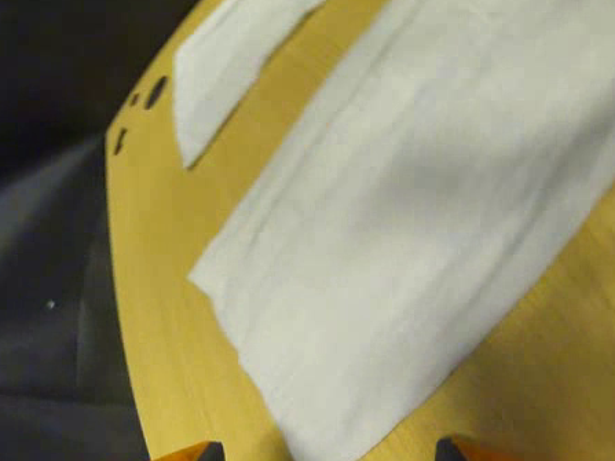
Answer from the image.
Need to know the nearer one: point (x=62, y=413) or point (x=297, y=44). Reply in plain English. Point (x=297, y=44) is closest.
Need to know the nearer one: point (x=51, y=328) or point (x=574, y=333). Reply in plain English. It looks like point (x=574, y=333) is nearer.
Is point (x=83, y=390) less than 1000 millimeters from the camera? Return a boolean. true
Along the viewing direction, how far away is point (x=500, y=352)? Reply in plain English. It's 132 millimeters away.
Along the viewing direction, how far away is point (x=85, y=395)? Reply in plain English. Roughly 585 millimeters from the viewpoint.
